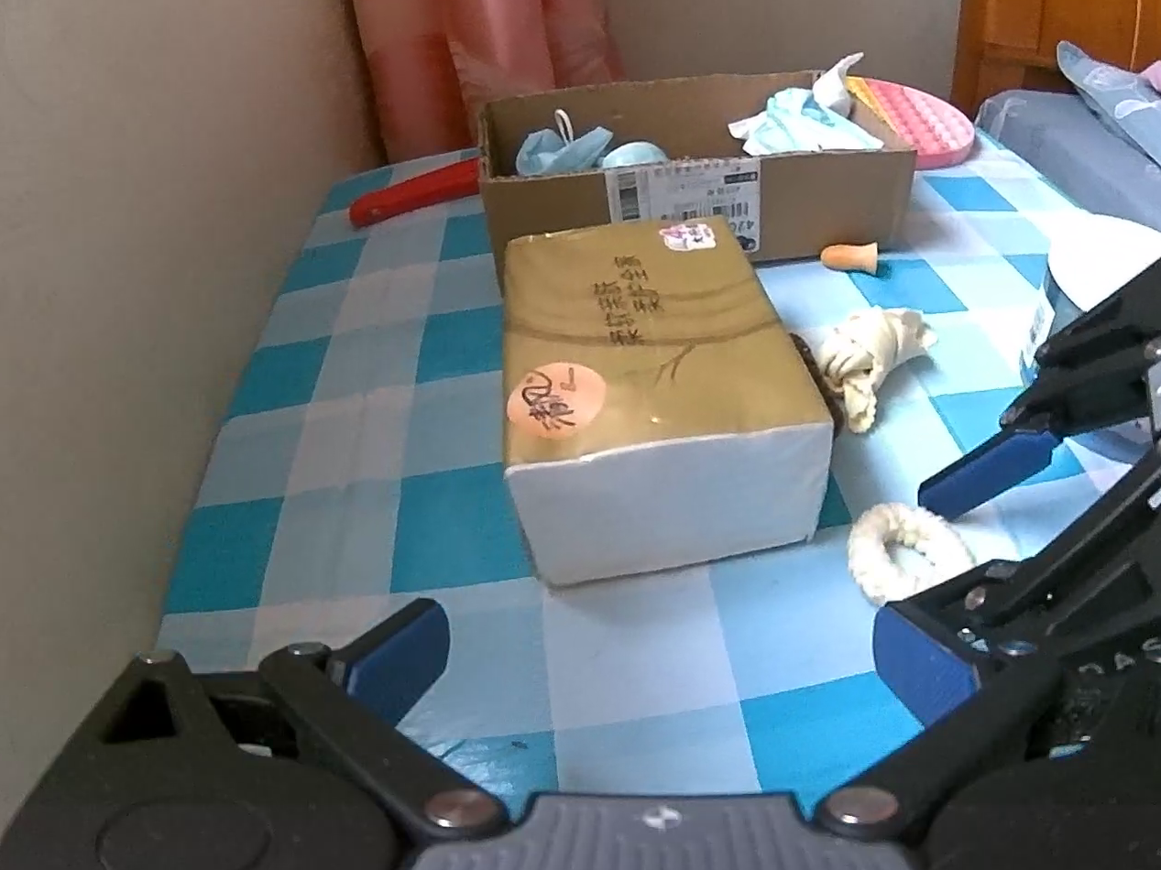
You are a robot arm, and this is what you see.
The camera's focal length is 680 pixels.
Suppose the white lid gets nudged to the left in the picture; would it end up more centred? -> Yes
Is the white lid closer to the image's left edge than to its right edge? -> No
